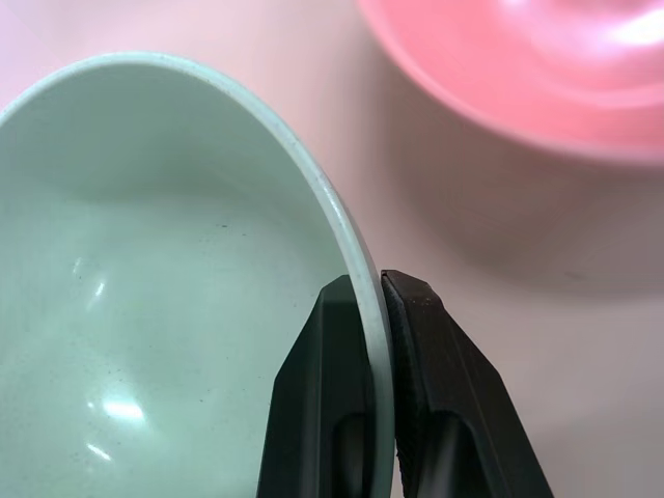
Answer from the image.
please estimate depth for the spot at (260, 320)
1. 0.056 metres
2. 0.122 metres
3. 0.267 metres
2
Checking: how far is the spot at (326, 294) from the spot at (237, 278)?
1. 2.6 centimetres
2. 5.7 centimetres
2
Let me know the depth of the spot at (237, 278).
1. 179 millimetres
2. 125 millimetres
2
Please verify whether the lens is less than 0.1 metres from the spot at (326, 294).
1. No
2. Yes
2
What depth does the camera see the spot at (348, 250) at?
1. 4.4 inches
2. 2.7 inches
2
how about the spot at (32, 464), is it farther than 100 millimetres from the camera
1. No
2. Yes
2
